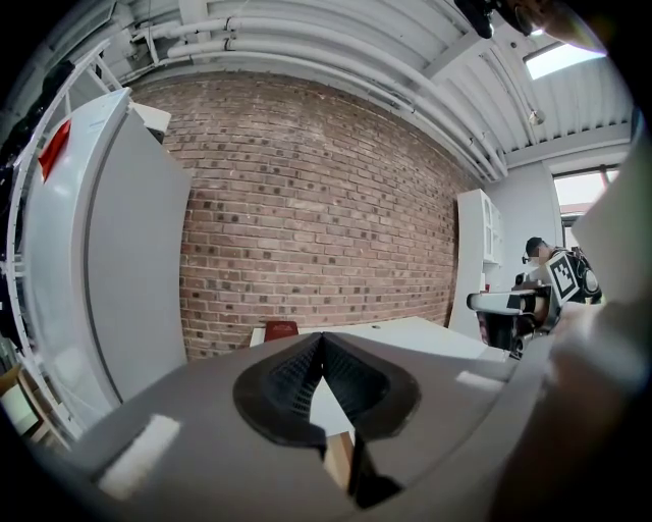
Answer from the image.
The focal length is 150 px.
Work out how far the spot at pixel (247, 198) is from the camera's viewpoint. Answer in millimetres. Around 738 millimetres.
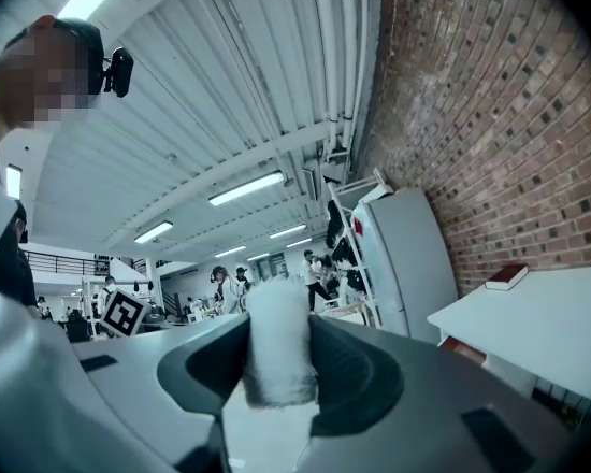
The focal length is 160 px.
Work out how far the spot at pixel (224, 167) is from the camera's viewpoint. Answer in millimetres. Around 2092 millimetres.
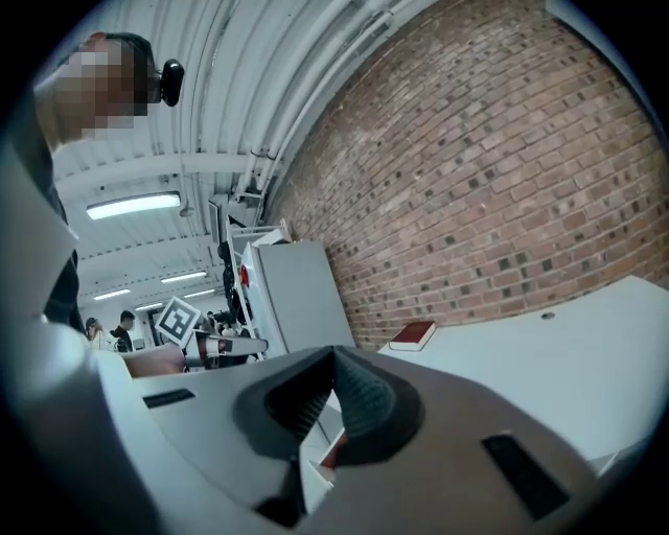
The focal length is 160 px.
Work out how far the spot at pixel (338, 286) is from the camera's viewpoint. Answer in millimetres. Around 1263 millimetres.
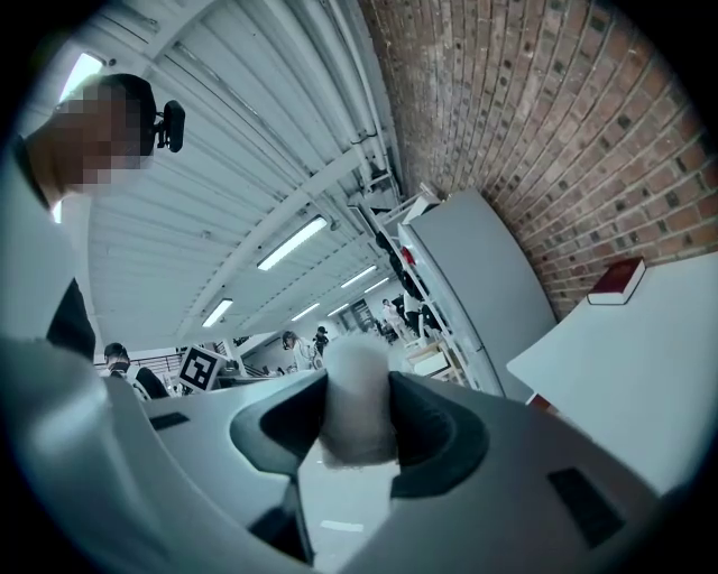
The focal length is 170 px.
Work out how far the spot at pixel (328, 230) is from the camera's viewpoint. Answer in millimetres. Around 2903 millimetres.
